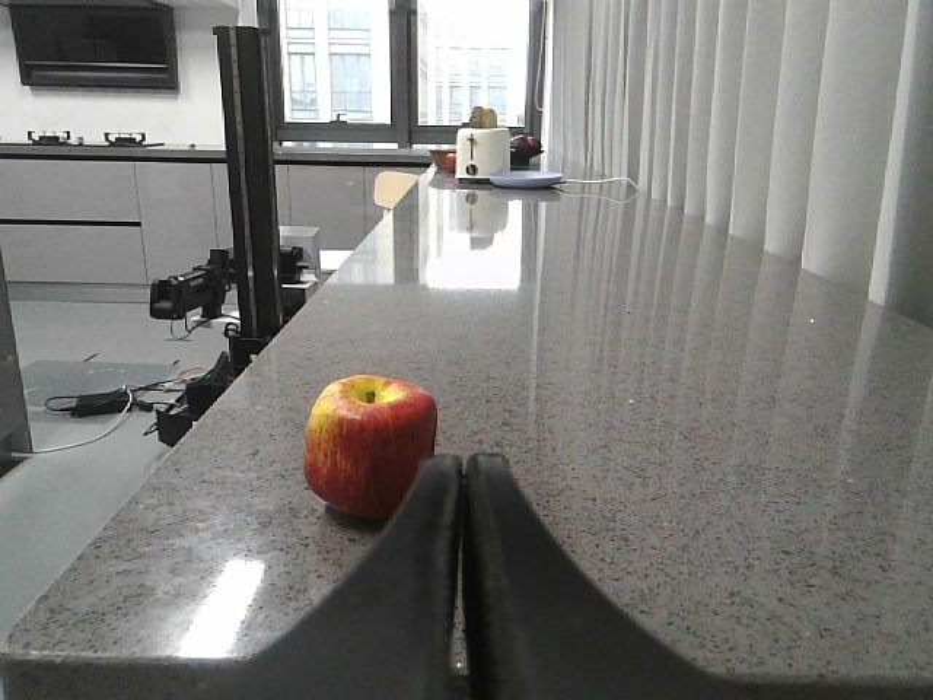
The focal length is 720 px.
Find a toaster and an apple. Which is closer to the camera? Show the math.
Toaster: pixel (481, 150), depth ≈ 219.6 cm
Apple: pixel (368, 445), depth ≈ 35.3 cm
Depths: 35.3 < 219.6
Answer: apple
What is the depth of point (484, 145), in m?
2.191
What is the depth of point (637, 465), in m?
0.446
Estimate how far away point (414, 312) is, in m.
0.782
